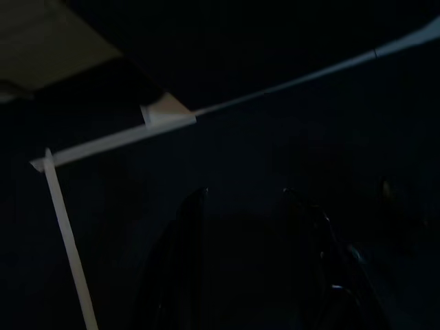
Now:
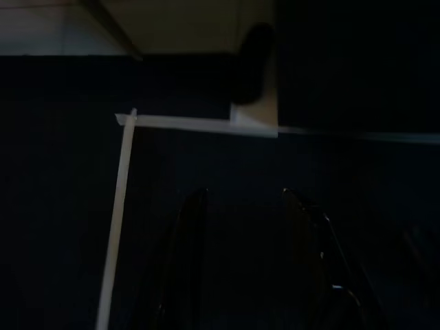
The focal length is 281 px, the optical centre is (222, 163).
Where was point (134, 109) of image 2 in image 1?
[47, 149]
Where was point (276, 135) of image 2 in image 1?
[194, 121]
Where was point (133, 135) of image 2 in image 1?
[56, 176]
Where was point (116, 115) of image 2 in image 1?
[31, 162]
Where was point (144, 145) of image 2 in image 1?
[72, 181]
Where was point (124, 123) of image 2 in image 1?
[42, 168]
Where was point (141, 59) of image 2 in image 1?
[32, 97]
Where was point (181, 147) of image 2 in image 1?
[109, 168]
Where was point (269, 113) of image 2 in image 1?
[180, 102]
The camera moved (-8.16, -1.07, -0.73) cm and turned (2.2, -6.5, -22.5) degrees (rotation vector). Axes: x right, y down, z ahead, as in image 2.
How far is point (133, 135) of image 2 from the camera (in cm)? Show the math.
Same point in image 1: (56, 176)
Lens distortion: small
Corrected for the turn = (56, 176) rotated by (-2.2, 6.5, 22.5) degrees = (101, 131)
Shift in x = 101 - 133 = -32 px
Pixels from centre = 101 - 222 = -121 px
Depth = (focal length * move right - pixels from centre * move ahead) / shift = (281 * (-8.16) - (-121) * (-0.73)) / (-32) = (-2292.96 - 88.33) / (-32) = -2381.29 / (-32) = 74.4 cm
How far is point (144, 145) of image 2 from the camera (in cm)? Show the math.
Same point in image 1: (72, 181)
Lens distortion: small
Corrected for the turn = (72, 181) rotated by (-2.2, 6.5, 22.5) degrees = (112, 141)
Shift in x = 112 - 144 = -32 px
Pixels from centre = 112 - 222 = -110 px
Depth = (focal length * move right - pixels from centre * move ahead) / shift = (281 * (-8.16) - (-110) * (-0.73)) / (-32) = (-2292.96 - 80.3) / (-32) = -2373.26 / (-32) = 74.2 cm
